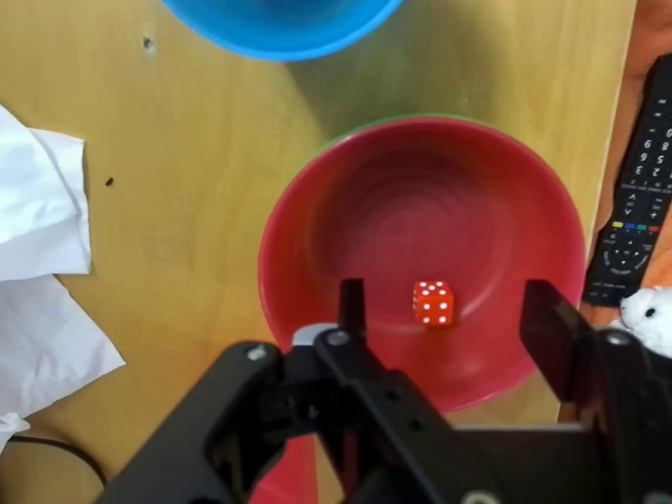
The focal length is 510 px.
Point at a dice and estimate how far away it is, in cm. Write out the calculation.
Position in the image: (432, 295)
Endpoints: (433, 281), (433, 325)
Size in the image = 325 - 281 = 44 px
Physical size ≈ 2.0 cm
Depth = focal length × physical size / size in the image = 510 × 2.0 / 44 = 23.2 cm
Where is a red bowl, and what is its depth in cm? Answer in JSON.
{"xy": [425, 201], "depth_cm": 22.3}
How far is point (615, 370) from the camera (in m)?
0.105
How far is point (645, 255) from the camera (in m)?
0.441
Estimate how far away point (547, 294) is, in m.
0.150
